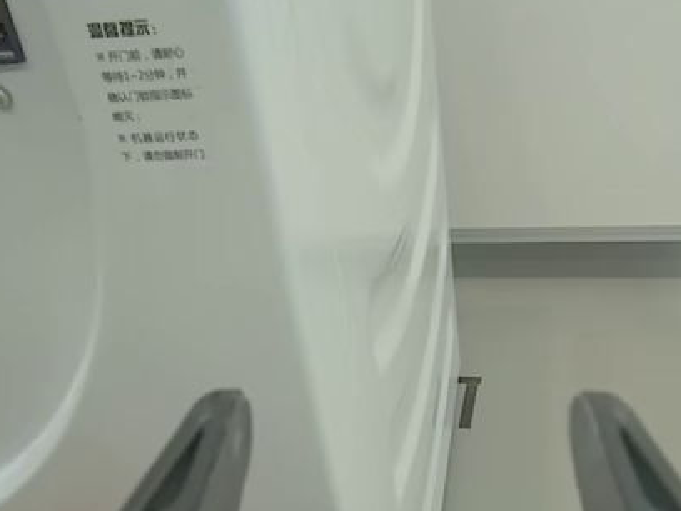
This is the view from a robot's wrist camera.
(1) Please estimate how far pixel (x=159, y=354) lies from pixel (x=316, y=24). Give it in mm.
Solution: 131 millimeters
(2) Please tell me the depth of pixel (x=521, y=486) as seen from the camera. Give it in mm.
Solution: 644 millimeters
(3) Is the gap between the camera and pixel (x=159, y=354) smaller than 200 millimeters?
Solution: No
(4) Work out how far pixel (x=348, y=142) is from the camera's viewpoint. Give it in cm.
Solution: 36.0 centimeters
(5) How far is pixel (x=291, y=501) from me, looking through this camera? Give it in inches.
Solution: 12.6 inches
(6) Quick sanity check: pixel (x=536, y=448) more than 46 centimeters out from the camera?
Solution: Yes
